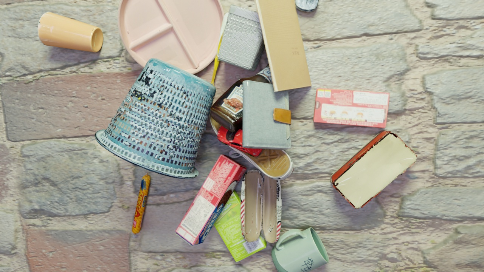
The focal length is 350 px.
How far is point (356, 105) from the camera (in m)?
0.74
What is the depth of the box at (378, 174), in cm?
73.6
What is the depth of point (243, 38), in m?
0.70
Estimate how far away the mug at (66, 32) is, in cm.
81.6
